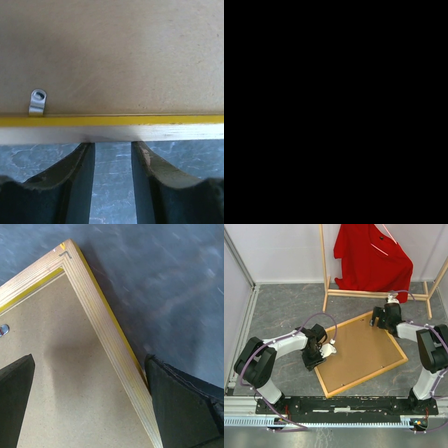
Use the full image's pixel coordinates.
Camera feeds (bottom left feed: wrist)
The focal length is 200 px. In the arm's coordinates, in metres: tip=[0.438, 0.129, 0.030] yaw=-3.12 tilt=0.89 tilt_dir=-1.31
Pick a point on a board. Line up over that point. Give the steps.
Board: at (71, 401)
Going straight down, the gripper lands at: (92, 357)
Error right in the picture ≈ -0.019 m
Error up in the picture ≈ -0.038 m
Picture right, in the arm's axes = (cos(yaw), sin(yaw)) = (cos(-3.12), sin(-3.12)) = (-1.000, -0.022)
Picture up, in the arm's axes = (-sin(yaw), cos(yaw)) = (0.022, -1.000)
Move = error right * picture right + error up * picture up = -0.019 * (-1.000, -0.022) + (-0.038) * (0.022, -1.000) = (0.018, 0.038) m
Target = tip + move = (0.438, 0.129) + (0.018, 0.038) = (0.456, 0.167) m
Length of the move = sqrt(0.018^2 + 0.038^2) = 0.042 m
Lined up before the move (within 0.02 m)? 0.042 >= 0.02, so no
